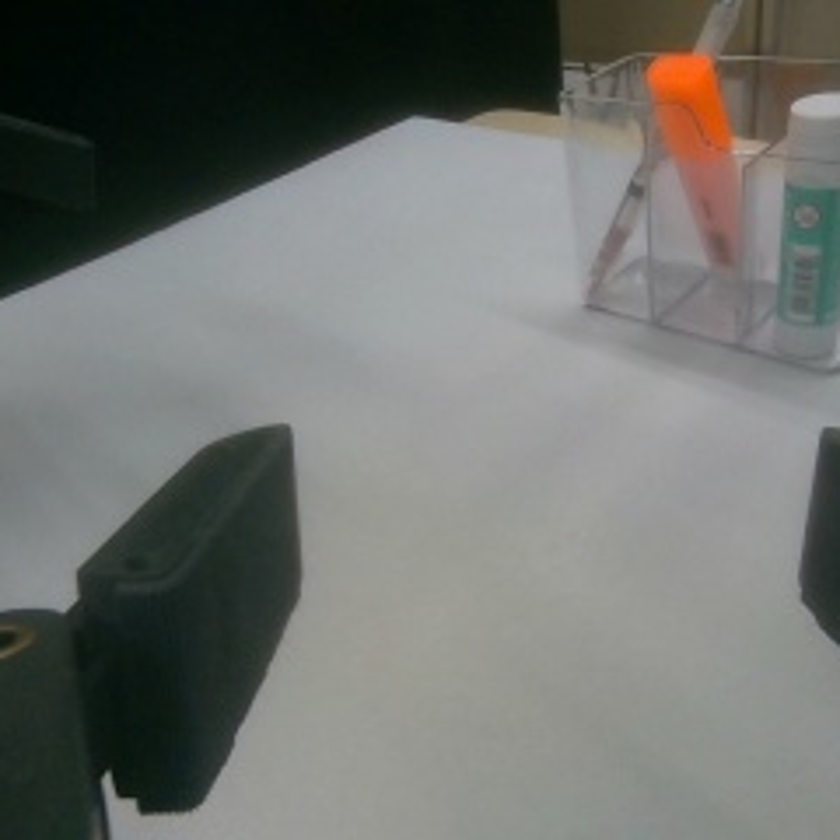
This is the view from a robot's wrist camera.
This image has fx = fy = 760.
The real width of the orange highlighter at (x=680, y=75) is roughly 2.1 centimeters.
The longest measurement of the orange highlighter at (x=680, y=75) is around 8.3 centimeters.
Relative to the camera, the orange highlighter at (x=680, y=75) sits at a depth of 27.8 centimeters.
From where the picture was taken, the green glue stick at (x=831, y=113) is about 25.5 centimeters away.
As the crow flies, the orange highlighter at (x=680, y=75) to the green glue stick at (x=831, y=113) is 5.6 centimeters.
